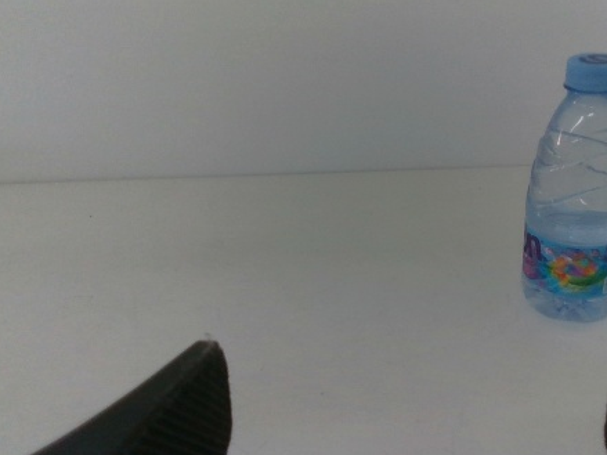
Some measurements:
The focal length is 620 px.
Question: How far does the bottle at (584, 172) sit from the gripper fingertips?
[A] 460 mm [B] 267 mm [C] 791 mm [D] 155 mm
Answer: B

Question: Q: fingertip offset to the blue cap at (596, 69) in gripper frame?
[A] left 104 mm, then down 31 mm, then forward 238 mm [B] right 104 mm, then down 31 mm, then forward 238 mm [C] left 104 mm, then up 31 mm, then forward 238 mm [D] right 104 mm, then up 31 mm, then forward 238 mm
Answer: D

